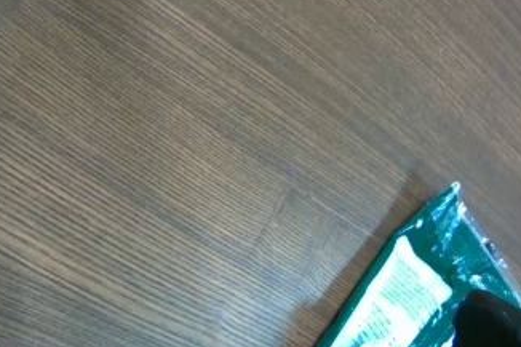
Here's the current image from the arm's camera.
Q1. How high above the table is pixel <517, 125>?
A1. 0.0 centimeters.

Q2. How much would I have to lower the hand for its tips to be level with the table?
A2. 14.6 centimeters.

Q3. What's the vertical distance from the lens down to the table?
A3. 23.3 centimeters.

